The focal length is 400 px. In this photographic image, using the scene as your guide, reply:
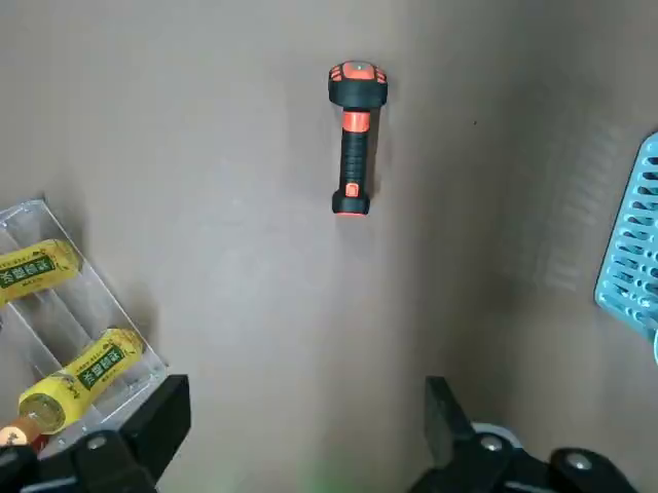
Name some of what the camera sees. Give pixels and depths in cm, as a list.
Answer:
- worktop (195, 144): 54.8 cm

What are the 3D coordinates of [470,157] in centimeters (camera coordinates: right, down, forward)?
(19.2, -13.0, 54.6)

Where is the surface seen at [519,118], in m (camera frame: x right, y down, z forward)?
(0.254, -0.180, 0.533)

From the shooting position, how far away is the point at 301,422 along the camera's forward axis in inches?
25.35

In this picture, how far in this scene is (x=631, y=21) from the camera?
0.505 metres

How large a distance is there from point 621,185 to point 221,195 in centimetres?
56.0

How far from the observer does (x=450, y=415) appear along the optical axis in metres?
0.119

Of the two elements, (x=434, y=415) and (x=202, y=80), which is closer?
(x=434, y=415)

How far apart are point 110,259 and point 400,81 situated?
0.485 m

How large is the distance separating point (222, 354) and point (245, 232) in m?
0.199

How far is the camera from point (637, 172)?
0.532 meters

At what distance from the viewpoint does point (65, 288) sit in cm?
59.9

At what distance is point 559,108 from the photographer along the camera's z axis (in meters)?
0.529

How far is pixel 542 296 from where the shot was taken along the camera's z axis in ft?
1.934

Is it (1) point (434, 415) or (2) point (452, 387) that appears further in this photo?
(2) point (452, 387)

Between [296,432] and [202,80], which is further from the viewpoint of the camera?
[296,432]

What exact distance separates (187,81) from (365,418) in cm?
56.6

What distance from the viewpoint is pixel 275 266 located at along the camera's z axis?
58.6cm
